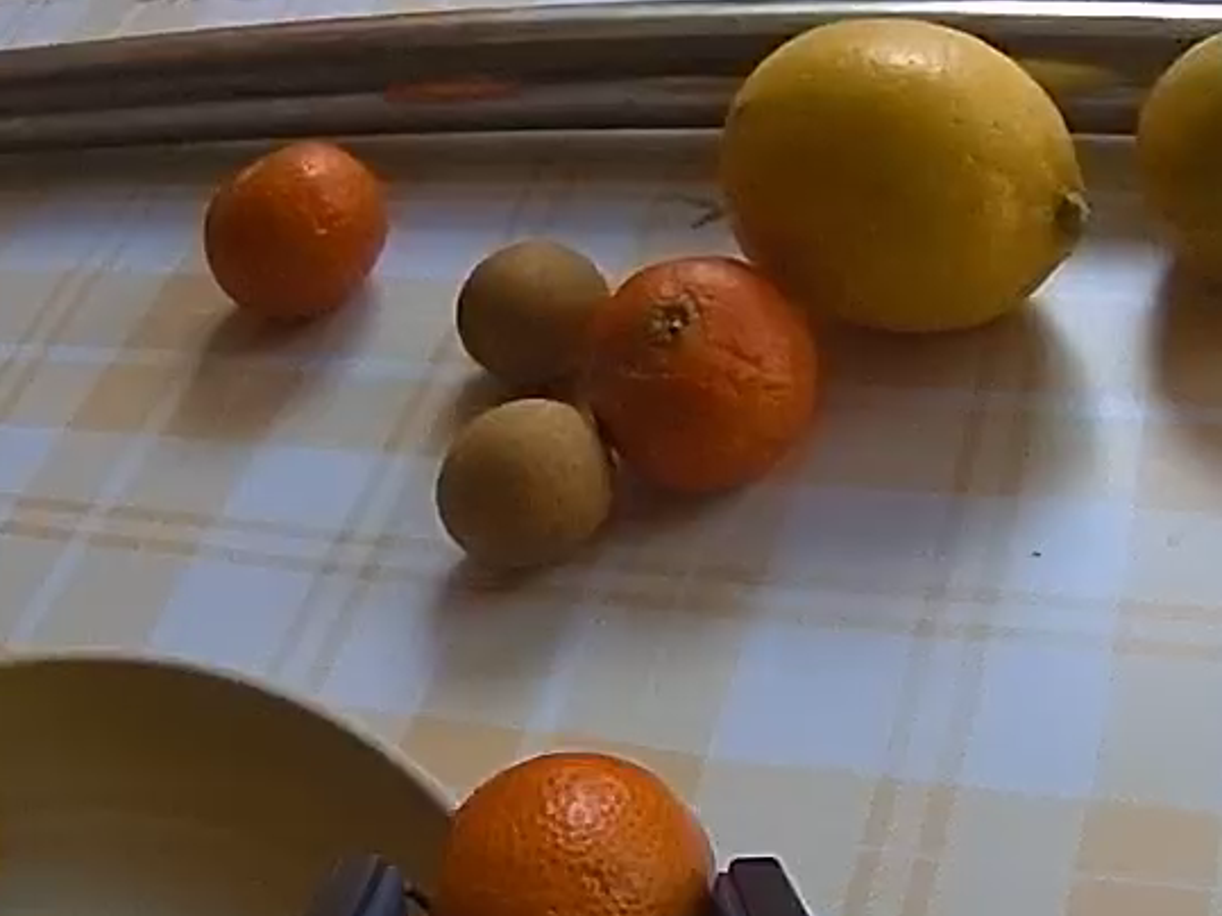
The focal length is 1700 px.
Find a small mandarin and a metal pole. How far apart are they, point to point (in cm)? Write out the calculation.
Small mandarin: pixel (300, 230), depth ≈ 32.9 cm
Metal pole: pixel (187, 100), depth ≈ 39.0 cm
Offset across the image ≈ 5.7 cm
Depth offset = 39.0 - 32.9 = 6.1 cm
Straight-line distance = √(offset across the image² + depth offset²) = √(5.7² + 6.1²) = 8.3 cm
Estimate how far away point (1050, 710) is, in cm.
23.8
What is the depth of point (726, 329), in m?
0.267
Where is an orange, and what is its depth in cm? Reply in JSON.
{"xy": [701, 372], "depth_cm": 26.6}
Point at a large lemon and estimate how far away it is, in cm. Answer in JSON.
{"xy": [901, 173], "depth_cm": 26.5}
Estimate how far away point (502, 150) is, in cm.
36.8
